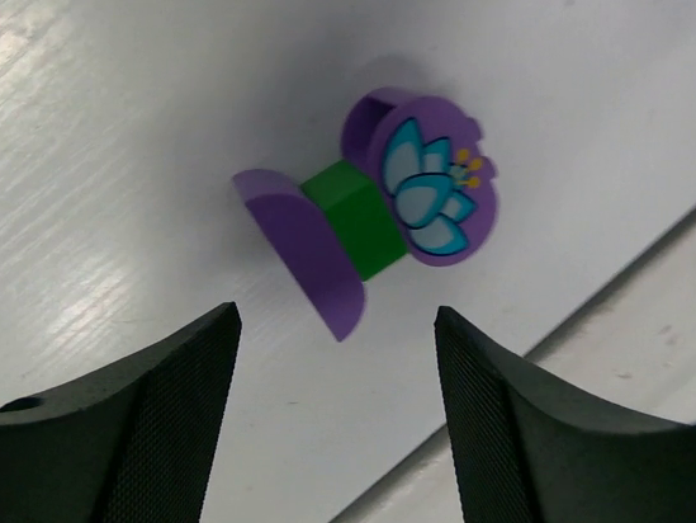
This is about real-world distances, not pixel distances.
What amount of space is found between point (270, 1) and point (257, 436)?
6.91 inches

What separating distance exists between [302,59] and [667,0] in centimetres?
15.5

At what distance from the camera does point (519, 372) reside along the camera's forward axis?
94 mm

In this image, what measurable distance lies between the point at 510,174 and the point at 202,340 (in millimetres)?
149

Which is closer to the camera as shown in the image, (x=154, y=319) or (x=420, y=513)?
(x=154, y=319)

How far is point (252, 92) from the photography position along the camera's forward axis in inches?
6.47

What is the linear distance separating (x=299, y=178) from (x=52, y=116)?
80 mm

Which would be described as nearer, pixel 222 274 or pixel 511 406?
pixel 511 406

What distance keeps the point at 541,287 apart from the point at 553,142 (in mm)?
71

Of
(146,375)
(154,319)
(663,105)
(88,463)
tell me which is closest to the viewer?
(88,463)

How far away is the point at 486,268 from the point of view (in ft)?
0.739

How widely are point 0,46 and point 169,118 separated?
48 millimetres

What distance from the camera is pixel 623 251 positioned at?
0.815 feet

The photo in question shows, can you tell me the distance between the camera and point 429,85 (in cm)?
18.2

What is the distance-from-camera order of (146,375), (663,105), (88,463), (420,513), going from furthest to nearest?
(420,513), (663,105), (146,375), (88,463)

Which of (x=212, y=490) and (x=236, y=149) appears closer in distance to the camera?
(x=236, y=149)

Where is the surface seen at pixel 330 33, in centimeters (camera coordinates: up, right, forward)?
(7.6, -0.6, 16.4)

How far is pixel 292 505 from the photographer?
9.81 inches

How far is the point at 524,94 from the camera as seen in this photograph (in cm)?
19.5

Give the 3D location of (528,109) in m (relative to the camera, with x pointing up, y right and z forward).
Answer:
(0.062, 0.073, 0.199)

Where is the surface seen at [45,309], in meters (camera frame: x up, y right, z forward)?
(-0.016, -0.105, 0.173)

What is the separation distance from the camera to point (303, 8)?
0.159m

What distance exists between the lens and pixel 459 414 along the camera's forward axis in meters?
0.115
